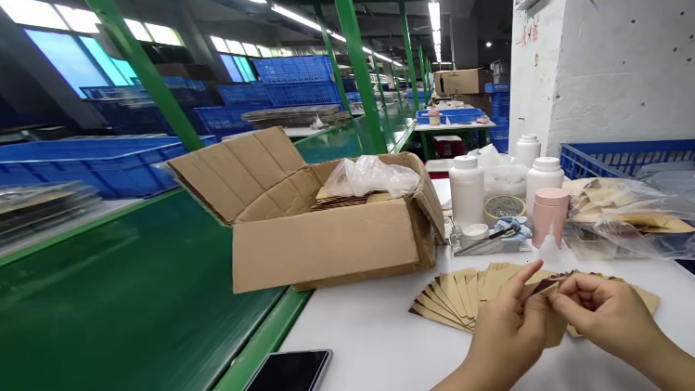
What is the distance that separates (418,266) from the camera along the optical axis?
44.4cm

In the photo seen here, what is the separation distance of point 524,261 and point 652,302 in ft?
0.64

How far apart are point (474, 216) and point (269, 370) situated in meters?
0.43

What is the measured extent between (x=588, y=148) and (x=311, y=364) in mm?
1108

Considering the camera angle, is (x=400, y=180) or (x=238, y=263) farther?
(x=400, y=180)

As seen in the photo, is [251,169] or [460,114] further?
[460,114]

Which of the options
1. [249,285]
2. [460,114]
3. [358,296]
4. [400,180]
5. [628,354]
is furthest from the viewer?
[460,114]

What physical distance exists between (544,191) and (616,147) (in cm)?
75.7

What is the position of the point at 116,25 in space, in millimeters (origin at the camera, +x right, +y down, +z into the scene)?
(-596, -632, 1234)

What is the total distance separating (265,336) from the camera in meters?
0.44

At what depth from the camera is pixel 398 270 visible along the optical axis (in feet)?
1.52

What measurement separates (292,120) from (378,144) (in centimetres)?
167.4

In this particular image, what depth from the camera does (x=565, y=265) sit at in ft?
1.25

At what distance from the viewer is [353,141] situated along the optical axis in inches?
120.91

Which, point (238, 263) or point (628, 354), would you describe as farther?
point (238, 263)

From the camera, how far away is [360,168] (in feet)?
1.90

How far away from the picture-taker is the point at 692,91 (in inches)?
26.77

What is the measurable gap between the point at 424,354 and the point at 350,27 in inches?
42.78

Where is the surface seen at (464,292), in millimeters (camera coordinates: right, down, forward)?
(158, 183, 387)

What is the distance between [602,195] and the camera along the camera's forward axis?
0.44 metres

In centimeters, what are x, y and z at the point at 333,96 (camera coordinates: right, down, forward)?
(-7.4, -114.5, 297.7)

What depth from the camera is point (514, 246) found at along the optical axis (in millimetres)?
473

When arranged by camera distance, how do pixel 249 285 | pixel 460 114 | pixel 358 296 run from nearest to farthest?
1. pixel 249 285
2. pixel 358 296
3. pixel 460 114
